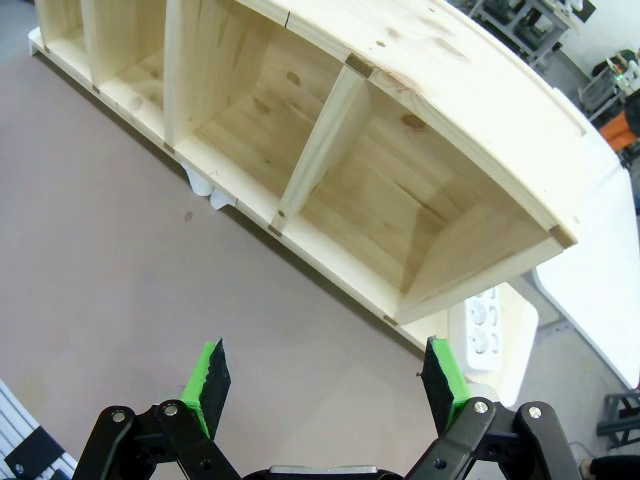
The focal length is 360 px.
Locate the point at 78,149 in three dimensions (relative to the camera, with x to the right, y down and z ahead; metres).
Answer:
(-0.385, -0.159, 0.471)

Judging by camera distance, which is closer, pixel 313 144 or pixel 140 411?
pixel 313 144

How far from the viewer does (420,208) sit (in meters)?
0.537

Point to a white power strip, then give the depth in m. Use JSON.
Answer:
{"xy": [483, 325], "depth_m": 0.477}

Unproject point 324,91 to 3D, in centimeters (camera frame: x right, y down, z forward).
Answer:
(0.6, -22.2, 47.7)

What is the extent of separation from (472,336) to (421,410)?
0.137m

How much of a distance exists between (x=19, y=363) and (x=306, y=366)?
39.3 cm

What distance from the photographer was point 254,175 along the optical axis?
47.4 centimetres

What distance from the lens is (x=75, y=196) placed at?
44.4 centimetres

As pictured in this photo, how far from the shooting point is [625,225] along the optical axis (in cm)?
104.3

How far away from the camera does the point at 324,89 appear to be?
0.474 m

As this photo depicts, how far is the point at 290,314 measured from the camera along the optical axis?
0.488m

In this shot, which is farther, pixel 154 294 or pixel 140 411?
pixel 154 294

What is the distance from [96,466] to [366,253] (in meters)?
0.437

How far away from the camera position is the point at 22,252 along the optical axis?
38.5cm

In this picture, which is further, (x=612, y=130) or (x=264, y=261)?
(x=612, y=130)

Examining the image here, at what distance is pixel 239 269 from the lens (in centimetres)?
48.9

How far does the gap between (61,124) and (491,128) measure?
62.4 cm
